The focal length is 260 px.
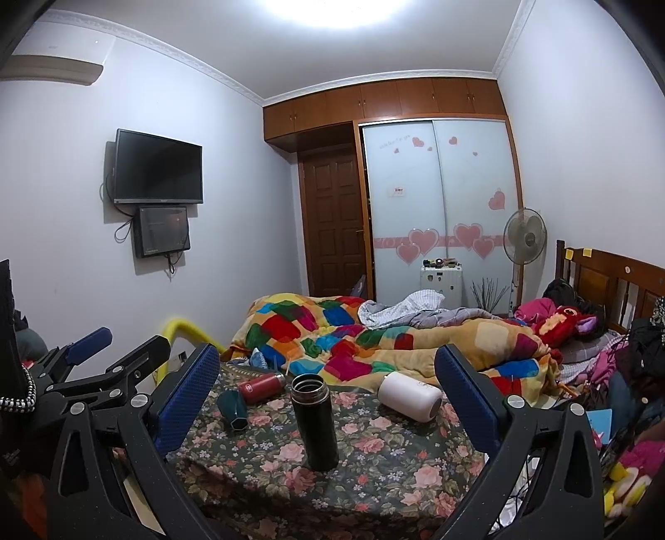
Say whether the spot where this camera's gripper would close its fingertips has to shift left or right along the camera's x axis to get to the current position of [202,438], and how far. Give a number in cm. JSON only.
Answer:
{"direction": "left", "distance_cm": 28.3}

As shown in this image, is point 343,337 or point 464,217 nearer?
point 343,337

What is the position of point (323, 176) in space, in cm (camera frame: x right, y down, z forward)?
(-1.2, -118.9, 295.1)

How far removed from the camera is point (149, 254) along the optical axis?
117.7 centimetres

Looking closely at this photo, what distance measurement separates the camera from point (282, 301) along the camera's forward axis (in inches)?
50.88

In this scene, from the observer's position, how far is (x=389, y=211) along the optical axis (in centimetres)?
223.8

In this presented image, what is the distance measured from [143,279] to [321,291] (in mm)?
2267

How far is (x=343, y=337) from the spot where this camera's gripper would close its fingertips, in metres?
0.969

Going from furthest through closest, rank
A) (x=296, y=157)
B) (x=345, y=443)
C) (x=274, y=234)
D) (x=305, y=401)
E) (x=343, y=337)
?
(x=296, y=157) > (x=274, y=234) > (x=343, y=337) > (x=345, y=443) > (x=305, y=401)

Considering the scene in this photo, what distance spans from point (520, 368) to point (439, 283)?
1.322 metres

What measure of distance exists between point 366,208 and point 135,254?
1.884m

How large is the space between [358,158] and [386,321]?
1.623 meters

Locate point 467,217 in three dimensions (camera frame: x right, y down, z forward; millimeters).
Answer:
(1262, -509, 1992)

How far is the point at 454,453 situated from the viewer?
0.352 metres

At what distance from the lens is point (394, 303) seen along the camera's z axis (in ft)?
7.734

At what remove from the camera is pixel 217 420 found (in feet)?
1.714

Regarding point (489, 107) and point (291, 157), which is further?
point (291, 157)

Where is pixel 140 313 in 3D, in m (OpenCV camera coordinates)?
(-1.045, 0.221, 1.175)

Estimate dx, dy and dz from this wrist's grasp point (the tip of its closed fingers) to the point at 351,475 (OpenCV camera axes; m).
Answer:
(0.047, 0.321, 0.225)

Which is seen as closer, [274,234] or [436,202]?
[436,202]

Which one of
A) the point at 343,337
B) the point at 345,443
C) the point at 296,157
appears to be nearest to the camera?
the point at 345,443

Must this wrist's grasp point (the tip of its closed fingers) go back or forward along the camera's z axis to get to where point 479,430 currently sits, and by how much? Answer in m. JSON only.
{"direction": "back", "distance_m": 0.056}

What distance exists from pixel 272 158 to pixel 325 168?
0.670 m

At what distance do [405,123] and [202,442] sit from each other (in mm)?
2586

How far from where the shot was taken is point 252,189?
2272 millimetres

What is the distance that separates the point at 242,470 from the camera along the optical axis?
0.372 meters

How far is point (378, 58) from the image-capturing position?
161.6 centimetres
